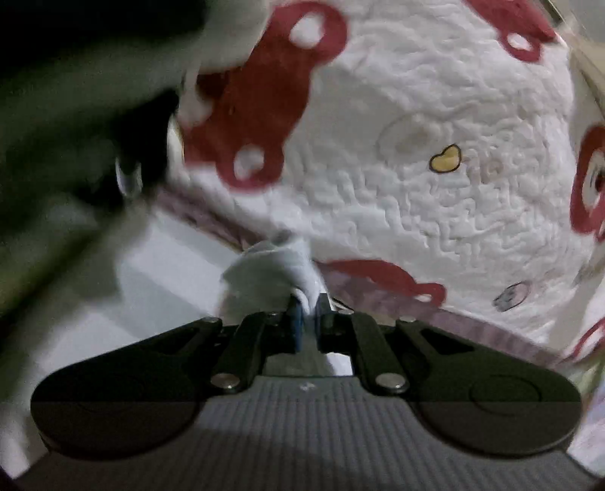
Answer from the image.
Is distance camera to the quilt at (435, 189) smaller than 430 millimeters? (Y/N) Y
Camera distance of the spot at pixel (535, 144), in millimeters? About 252 millimeters
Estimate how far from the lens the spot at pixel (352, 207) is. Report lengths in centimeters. About 32.5 centimeters
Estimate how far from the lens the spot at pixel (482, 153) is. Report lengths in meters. About 0.271 meters
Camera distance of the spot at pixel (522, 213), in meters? About 0.297 meters
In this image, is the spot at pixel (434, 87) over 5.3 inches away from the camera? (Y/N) Y
